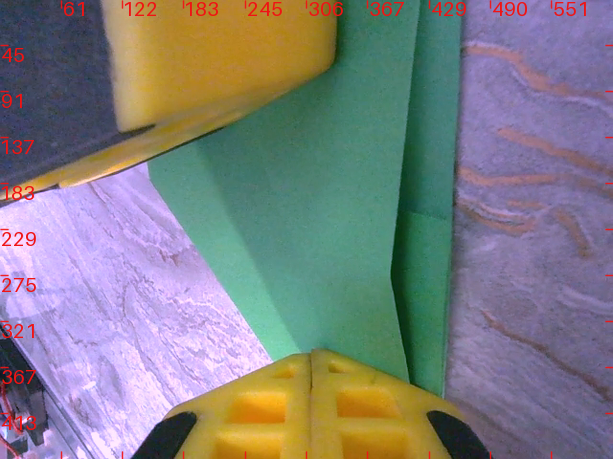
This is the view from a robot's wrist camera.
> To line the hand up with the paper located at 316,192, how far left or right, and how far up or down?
0.1 cm to the right, then 4.5 cm up
